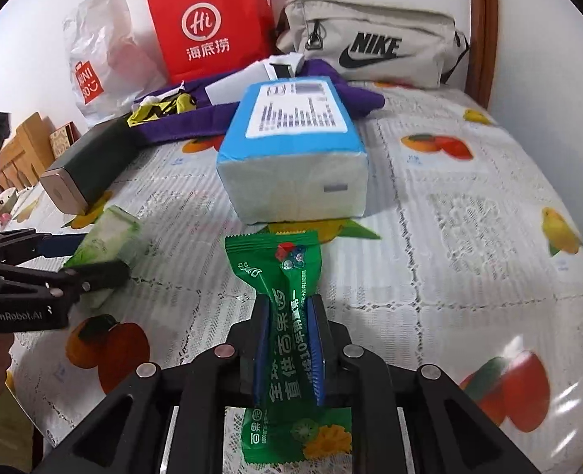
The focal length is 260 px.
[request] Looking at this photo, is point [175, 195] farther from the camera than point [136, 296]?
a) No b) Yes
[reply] b
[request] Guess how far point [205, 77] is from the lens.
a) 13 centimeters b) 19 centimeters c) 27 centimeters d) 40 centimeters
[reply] d
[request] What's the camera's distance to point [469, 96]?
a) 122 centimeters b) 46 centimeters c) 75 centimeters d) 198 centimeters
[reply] b
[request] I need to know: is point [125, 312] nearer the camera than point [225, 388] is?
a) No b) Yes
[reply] a
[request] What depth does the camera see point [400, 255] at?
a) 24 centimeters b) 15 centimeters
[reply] b
